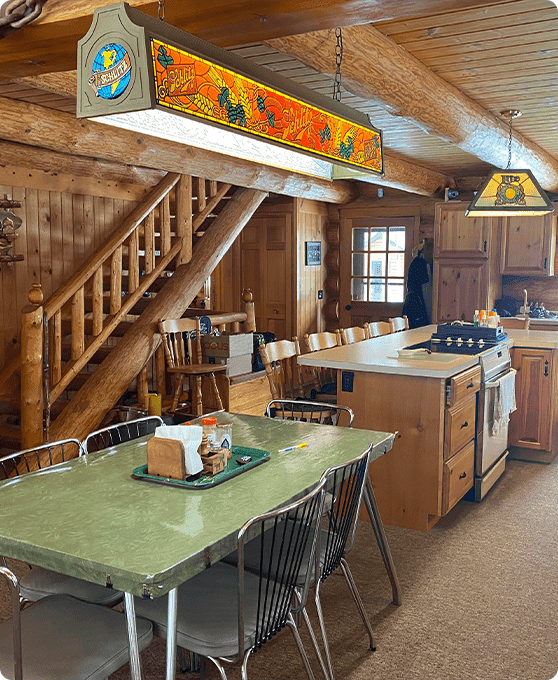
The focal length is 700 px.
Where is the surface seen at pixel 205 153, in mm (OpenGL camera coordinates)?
(-666, 1690, -6324)

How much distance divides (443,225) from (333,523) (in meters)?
6.34

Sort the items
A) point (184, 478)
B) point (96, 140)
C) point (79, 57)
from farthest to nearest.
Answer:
1. point (96, 140)
2. point (184, 478)
3. point (79, 57)

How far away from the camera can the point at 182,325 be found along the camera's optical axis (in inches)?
244

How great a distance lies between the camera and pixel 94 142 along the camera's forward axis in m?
5.38

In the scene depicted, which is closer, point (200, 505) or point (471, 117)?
point (200, 505)

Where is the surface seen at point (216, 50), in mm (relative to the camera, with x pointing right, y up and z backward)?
(-200, 925, -2230)

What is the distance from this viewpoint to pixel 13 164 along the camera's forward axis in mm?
5746

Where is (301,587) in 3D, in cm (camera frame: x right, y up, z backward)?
(8, -89, -251)

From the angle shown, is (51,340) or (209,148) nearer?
(209,148)

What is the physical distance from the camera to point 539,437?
568 cm

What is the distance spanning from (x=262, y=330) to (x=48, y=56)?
641cm

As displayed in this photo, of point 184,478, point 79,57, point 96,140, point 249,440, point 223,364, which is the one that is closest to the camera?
point 79,57

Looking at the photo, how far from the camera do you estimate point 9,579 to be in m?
1.87

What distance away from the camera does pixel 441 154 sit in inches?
292

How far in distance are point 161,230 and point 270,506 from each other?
462 centimetres

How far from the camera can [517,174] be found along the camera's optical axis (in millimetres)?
5148

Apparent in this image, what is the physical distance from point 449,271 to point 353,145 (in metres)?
5.73

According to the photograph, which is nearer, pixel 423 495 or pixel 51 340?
pixel 423 495

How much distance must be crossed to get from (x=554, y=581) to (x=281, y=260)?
606 centimetres

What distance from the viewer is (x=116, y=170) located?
260 inches

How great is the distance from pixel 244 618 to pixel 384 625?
1184 mm

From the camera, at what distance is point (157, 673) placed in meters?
2.80
